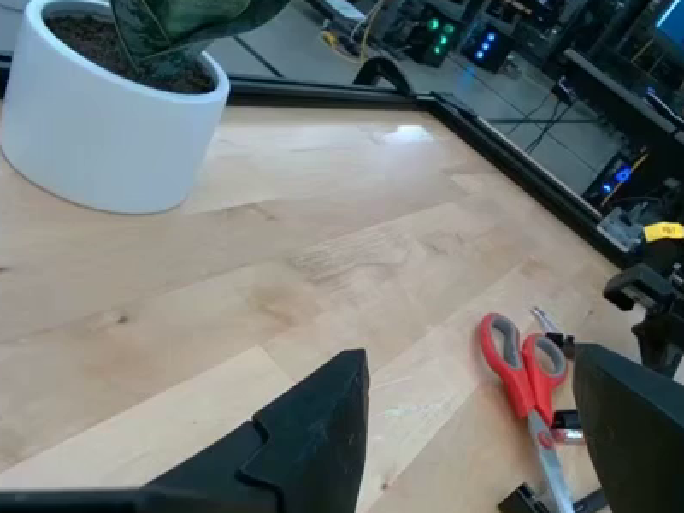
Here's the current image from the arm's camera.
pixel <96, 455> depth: 20.1 cm.
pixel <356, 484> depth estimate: 9.2 cm.
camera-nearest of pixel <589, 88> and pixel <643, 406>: Pixel <643, 406>.
